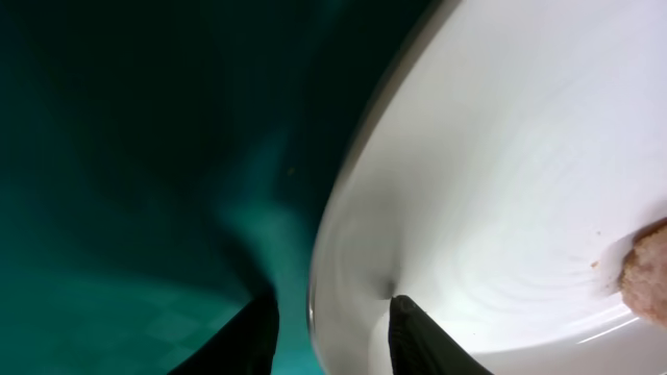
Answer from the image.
spatial distance the surface at [393, 179] to the surface at [338, 253]: 0.024 metres.
straight-line distance the surface at [640, 231] to the surface at [418, 78]: 0.094 metres.
depth of the surface at [338, 253]: 0.084 metres.
nearest pick (the surface at [352, 155], the surface at [640, 231]): The surface at [352, 155].
3D distance between the surface at [352, 155] and the surface at [427, 344]: 0.040 metres.
